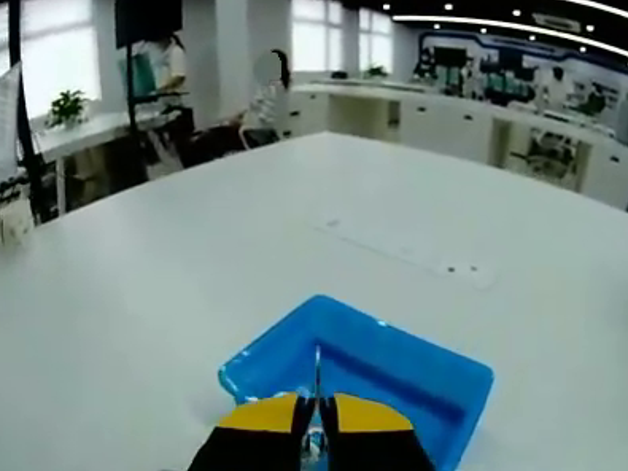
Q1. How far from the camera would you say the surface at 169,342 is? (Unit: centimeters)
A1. 30.2 centimeters

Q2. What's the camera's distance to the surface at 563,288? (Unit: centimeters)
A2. 36.0 centimeters

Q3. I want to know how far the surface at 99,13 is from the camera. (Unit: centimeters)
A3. 289.1 centimeters

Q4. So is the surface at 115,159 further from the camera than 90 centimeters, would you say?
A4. Yes

